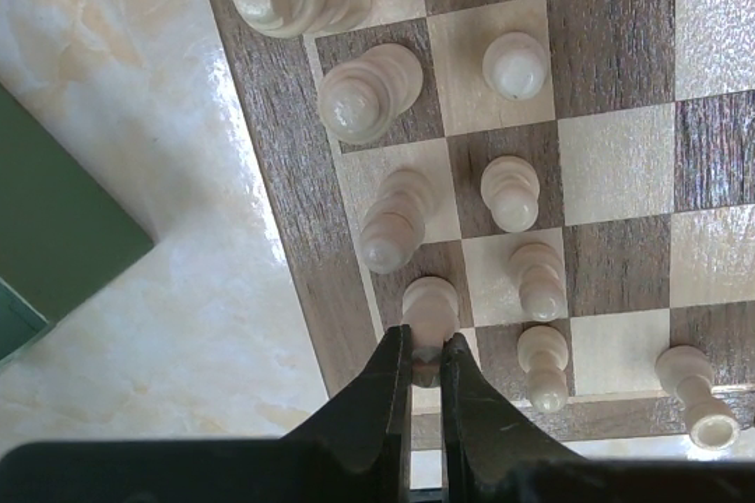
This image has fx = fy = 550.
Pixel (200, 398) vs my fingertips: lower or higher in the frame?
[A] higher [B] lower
[B] lower
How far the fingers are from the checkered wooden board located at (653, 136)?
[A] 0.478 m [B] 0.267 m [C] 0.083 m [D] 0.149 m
[C] 0.083 m
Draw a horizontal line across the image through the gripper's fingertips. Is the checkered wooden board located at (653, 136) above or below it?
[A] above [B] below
[A] above
